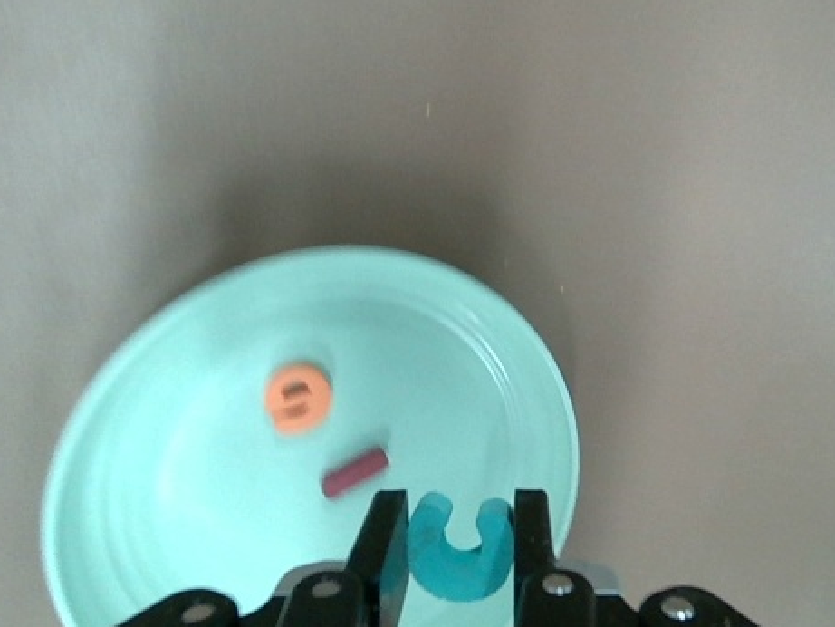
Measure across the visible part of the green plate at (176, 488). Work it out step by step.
Physical size ≈ 18.5 cm
Edge pixels: (48, 477), (559, 373)
Size in the image = √((559 - 48)² + (477 - 373)²) = 521 px
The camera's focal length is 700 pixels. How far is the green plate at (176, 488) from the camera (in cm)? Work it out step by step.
Distance from the camera = focal length · physical size / size in the image = 700 · 18.5 / 521 = 24.9 cm
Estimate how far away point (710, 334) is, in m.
0.35
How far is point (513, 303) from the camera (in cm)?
30.7
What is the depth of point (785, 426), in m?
0.38
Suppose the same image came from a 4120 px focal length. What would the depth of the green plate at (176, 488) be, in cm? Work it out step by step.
Distance from the camera = focal length · physical size / size in the image = 4120 · 18.5 / 521 = 146.3 cm
